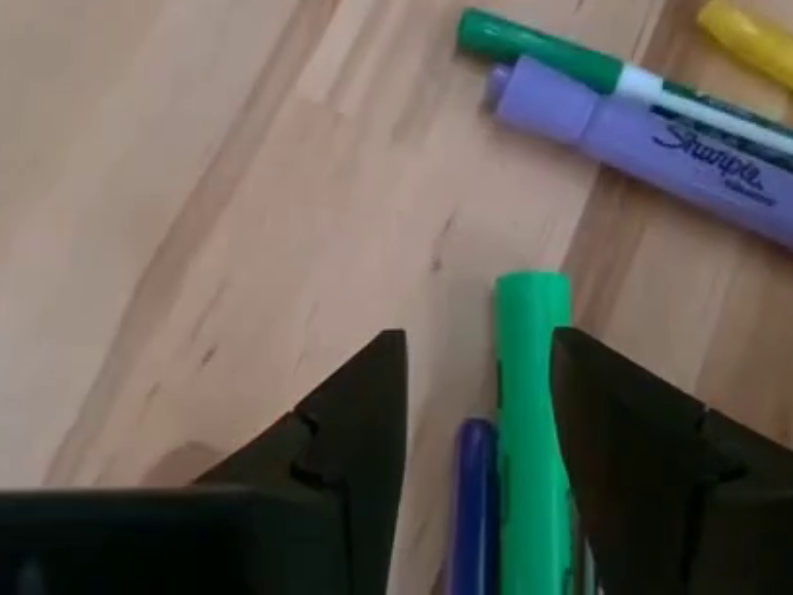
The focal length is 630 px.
**Question:** With only rightward moves allowed in the camera's view, which of the green marker located at (x=531, y=420) or the purple marker located at (x=706, y=172) should be moved to close the gap between them?
**Answer:** the green marker

**Question:** Suppose a hand passes sideways just in front of the lens, blocking the purple marker located at (x=706, y=172) earlier than the green marker located at (x=531, y=420). From which side, right or left, did it enter?
**Answer:** right

